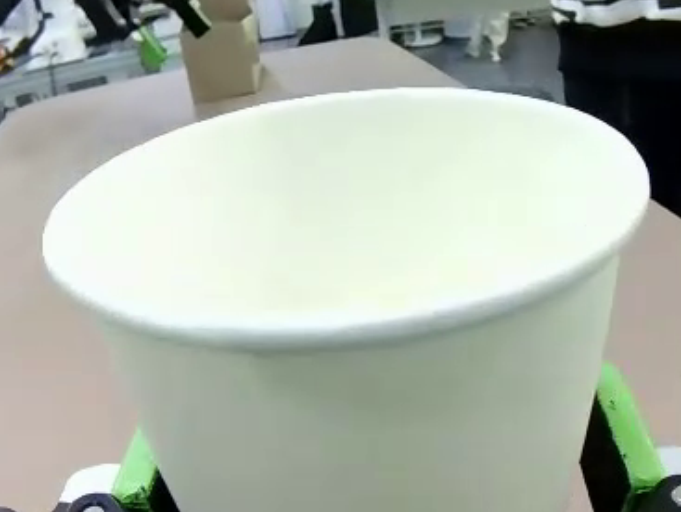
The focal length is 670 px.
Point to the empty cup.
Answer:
(346, 255)

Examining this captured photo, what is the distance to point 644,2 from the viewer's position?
0.489 m

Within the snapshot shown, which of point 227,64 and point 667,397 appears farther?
point 227,64

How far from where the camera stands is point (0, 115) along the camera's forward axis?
7.000 feet

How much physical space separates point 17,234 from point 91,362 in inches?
9.21

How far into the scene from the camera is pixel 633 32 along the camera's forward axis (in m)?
0.518

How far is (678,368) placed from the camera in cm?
28.2

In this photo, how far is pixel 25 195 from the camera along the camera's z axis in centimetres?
61.0

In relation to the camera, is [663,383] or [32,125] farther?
[32,125]

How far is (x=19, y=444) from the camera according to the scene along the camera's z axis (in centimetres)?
29.3

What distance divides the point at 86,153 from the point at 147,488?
25.98 inches

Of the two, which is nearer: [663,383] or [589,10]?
[663,383]

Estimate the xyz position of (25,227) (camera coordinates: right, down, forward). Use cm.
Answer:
(-27.1, -2.2, 53.8)

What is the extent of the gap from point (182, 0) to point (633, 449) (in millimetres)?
671

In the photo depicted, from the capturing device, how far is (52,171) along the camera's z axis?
665 mm

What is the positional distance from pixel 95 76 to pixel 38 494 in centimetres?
219.0

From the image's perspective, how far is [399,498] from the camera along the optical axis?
79 millimetres

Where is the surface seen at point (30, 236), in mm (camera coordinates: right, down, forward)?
(-255, -13, 516)
